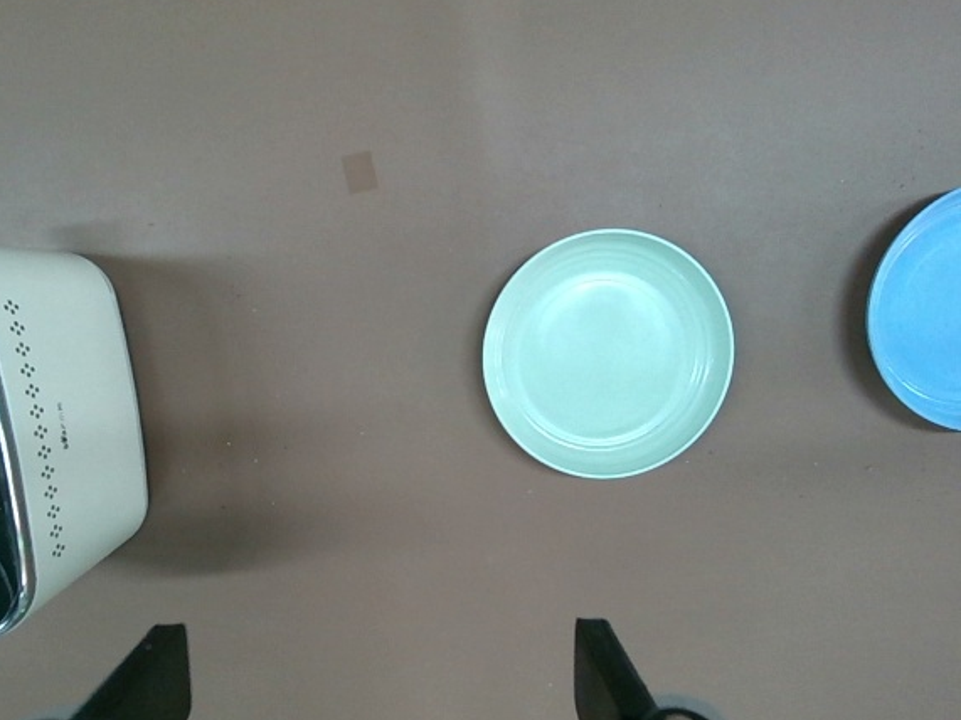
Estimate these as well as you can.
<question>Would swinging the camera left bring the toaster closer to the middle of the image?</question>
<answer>yes</answer>
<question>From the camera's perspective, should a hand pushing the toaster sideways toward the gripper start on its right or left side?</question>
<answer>left</answer>
